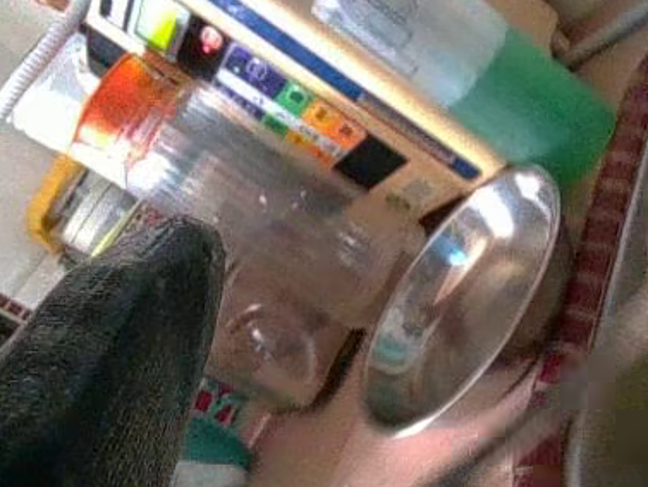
- From the viewpoint of this shot, is the surface at (x=158, y=403) under 0.1 meters away?
- Yes
- From the viewpoint of this shot, is the surface at (x=112, y=18) under 1 meter away?
- Yes
- From the viewpoint of this shot, is the surface at (x=408, y=382) under 1 meter away?
- Yes
- From the viewpoint of this shot, is the surface at (x=232, y=117) under 0.27 meters away?
- No
- From the viewpoint of this shot, is the surface at (x=79, y=362) under 0.05 meters away?
- No
- From the viewpoint of this shot, is the surface at (x=238, y=116) under 0.2 meters away?
- No
- Guess how far the surface at (x=270, y=348) is from the lens.
- 0.515 meters
- How far are the surface at (x=408, y=382) and the surface at (x=79, y=362) from each other?
- 0.343 meters
